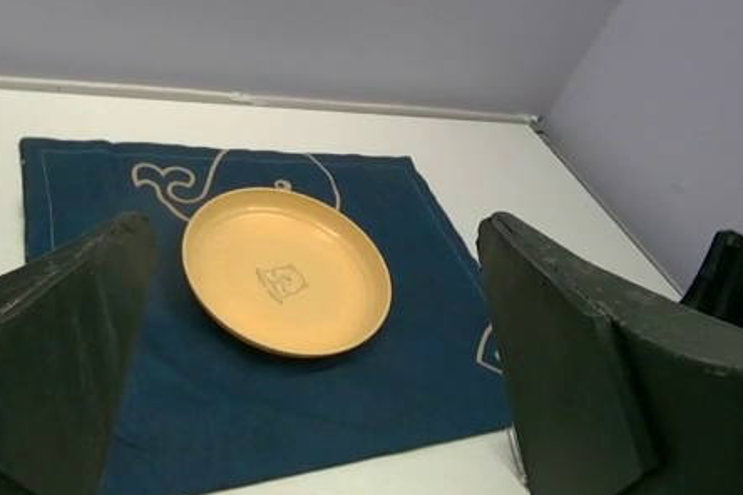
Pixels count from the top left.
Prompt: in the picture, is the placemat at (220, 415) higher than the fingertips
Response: No.

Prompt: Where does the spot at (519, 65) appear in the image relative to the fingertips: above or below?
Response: Above.

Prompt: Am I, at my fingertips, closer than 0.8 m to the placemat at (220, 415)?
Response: Yes.

